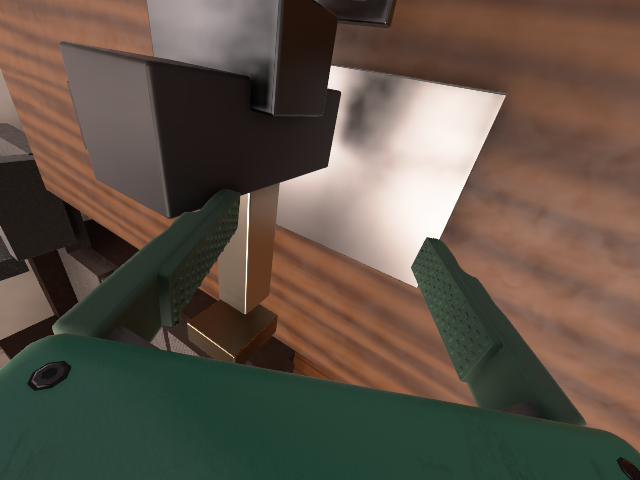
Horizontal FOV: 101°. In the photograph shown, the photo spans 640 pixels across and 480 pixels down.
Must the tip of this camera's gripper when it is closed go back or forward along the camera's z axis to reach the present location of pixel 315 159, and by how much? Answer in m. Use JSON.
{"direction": "forward", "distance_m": 0.063}

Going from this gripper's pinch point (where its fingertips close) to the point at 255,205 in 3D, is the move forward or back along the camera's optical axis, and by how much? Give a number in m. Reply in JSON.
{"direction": "forward", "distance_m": 0.041}

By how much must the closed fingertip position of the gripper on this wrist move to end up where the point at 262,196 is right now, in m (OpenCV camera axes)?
(-0.047, -0.027, 0.044)

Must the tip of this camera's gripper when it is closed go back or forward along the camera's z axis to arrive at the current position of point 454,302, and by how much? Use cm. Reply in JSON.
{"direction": "back", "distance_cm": 3.9}

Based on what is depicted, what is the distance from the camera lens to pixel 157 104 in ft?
0.31

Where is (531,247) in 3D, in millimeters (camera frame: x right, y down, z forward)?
(205, 7, 257)

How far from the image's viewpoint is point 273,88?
122 millimetres

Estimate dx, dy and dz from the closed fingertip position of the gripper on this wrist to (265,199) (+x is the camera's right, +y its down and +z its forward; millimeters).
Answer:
(-46, -25, 48)

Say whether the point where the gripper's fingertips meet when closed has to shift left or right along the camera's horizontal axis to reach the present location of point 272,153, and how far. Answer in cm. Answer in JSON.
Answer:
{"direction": "left", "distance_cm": 3.5}

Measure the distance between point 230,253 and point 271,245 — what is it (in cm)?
3.4

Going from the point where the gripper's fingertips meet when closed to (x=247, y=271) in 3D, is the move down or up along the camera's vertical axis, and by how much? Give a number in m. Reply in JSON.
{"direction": "down", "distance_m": 0.029}

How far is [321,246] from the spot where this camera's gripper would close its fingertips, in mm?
241

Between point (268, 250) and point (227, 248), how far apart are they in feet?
0.11

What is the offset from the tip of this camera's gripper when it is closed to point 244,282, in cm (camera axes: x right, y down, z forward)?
(-6.8, 3.9, 7.1)

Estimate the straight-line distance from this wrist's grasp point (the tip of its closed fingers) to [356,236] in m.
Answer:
0.18

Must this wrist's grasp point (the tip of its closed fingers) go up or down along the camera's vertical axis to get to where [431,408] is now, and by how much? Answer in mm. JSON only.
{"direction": "down", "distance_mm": 34}

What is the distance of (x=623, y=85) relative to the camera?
19.2 centimetres

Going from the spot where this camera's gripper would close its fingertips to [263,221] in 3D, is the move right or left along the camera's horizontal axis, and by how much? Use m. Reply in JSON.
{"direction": "left", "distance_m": 0.050}

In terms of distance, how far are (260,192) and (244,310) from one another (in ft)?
0.36

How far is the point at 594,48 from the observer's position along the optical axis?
19.2 centimetres
